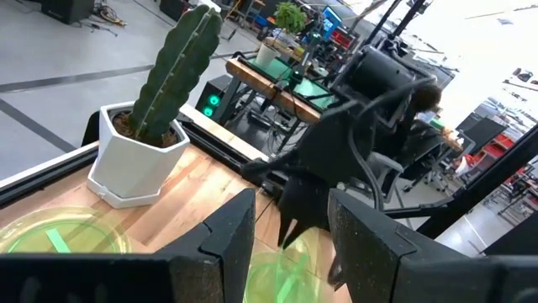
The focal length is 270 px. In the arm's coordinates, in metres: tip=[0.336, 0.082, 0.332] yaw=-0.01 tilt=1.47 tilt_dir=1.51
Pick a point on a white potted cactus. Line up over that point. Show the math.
White potted cactus: pixel (143, 135)
Where the gripper would land: below the picture
Error right in the picture ≈ -0.143 m
Error up in the picture ≈ 0.312 m
Picture right, in the arm's axes = (cos(yaw), sin(yaw)) = (cos(-0.01), sin(-0.01)) = (1.000, -0.010)
Picture up, in the arm's axes = (-sin(yaw), cos(yaw)) = (0.010, 1.000)
Move = error right × picture right + error up × picture up = -0.143 × (1.000, -0.010) + 0.312 × (0.010, 1.000) = (-0.140, 0.313) m
Target = tip + move = (0.336, 0.082) + (-0.140, 0.313) = (0.196, 0.395) m
Length of the move = √((-0.140)² + 0.313²) = 0.343 m
Already lined up (within 0.02 m)? 0.343 ≥ 0.02, so no
